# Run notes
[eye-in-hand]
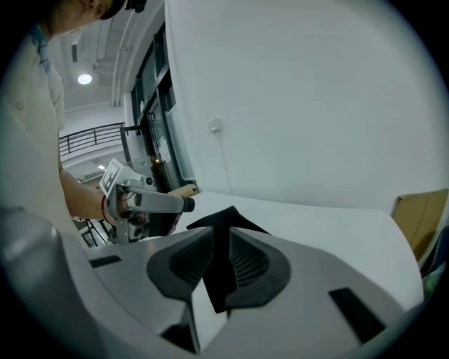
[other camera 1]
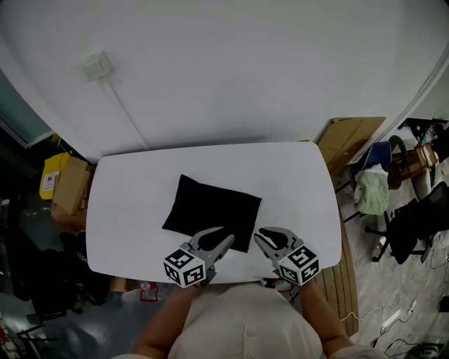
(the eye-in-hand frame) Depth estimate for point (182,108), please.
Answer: Measured from the camera, point (182,108) is 0.860 meters away.
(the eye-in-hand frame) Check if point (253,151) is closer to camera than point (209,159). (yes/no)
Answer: yes
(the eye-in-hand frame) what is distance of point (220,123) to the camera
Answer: From the lens, point (220,123) is about 0.684 meters away.
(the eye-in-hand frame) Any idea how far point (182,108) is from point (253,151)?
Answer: The direct distance between point (182,108) and point (253,151) works out to 0.775 meters.
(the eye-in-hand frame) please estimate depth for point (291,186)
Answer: Along the camera's viewing axis, point (291,186) is 0.522 meters out.
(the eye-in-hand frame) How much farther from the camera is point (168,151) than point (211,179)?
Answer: The depth offset of point (168,151) relative to point (211,179) is 1.083 meters.
